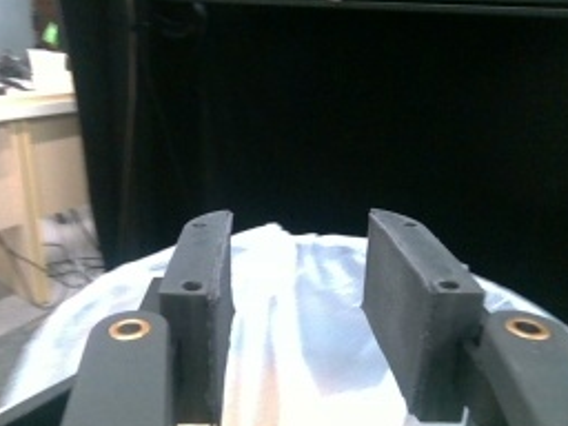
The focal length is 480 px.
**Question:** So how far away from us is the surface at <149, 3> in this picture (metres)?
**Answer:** 1.32

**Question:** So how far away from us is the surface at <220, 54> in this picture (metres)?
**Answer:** 1.37

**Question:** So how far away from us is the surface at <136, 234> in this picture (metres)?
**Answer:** 1.52

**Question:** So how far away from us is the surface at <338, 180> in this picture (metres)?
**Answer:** 1.28

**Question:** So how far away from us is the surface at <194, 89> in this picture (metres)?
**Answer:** 1.46

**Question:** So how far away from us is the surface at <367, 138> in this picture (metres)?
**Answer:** 1.20

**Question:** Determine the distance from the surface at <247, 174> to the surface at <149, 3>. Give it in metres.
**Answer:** 0.55

